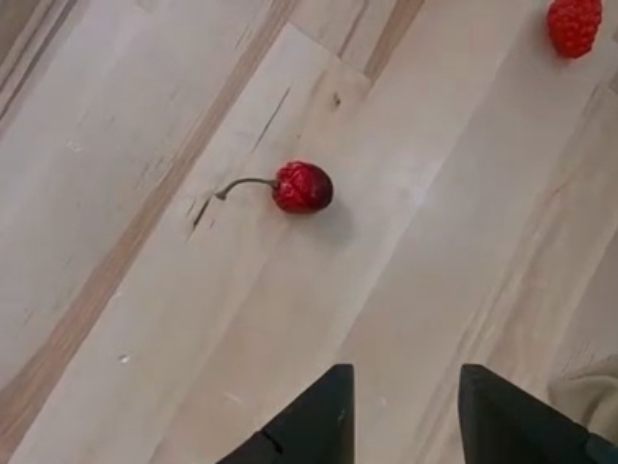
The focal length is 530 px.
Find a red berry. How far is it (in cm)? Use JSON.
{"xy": [572, 46], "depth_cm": 23.9}
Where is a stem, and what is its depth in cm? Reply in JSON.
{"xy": [259, 181], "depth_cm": 21.4}
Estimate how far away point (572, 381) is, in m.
0.249
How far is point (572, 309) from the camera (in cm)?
25.1
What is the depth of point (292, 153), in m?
0.217
